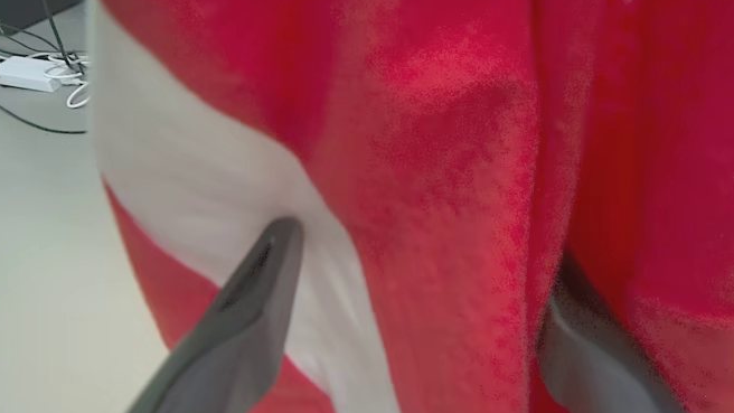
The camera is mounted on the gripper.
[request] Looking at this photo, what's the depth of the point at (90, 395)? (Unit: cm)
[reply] 67.6 cm
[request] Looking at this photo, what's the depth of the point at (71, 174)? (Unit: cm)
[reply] 105.8 cm
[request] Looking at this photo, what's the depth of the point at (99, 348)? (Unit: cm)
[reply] 73.1 cm
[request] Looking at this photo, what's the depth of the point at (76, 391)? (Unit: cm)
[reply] 68.3 cm
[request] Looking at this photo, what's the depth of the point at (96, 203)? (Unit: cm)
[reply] 97.4 cm
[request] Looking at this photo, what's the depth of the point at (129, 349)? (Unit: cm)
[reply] 72.5 cm
